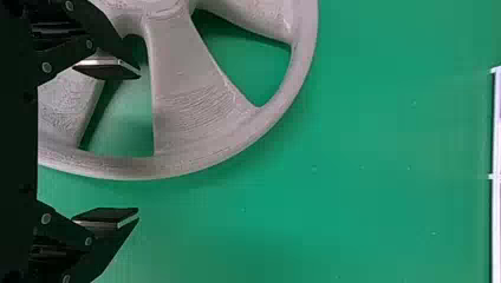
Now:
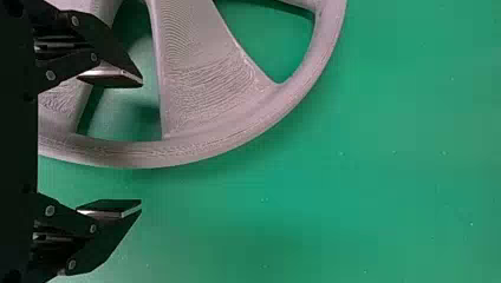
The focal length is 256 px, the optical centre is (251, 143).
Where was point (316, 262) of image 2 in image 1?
[291, 266]
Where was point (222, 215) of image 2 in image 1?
[207, 222]
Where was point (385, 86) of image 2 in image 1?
[355, 109]
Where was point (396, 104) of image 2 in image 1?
[365, 124]
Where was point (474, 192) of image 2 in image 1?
[436, 204]
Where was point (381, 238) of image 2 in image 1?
[351, 245]
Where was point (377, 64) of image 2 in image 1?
[348, 89]
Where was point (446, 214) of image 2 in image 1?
[410, 223]
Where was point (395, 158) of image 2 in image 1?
[364, 173]
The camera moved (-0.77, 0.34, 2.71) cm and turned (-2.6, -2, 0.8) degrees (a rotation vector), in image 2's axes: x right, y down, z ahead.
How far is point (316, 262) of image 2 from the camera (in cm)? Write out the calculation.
In image 1: (291, 266)
Lens distortion: small
With the camera's turn undone = (291, 266) rotated by (2.6, 2, -0.8) degrees = (301, 252)
Parallax in x = 301 - 316 = -15 px
Pixels from centre = 301 - 251 = 50 px
Depth = (focal length * move right - pixels from centre * move ahead) / parallax = (256 * (-0.77) - 50 * 2.71) / (-15) = (-197.12 - 135.5) / (-15) = -332.62 / (-15) = 22.2 cm
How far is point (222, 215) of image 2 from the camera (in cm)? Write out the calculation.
In image 1: (207, 222)
Lens distortion: small
With the camera's turn undone = (207, 222) rotated by (2.6, 2, -0.8) degrees = (218, 210)
Parallax in y = 210 - 215 = -5 px, too small to triangulate
Depth ~ 20.7 cm
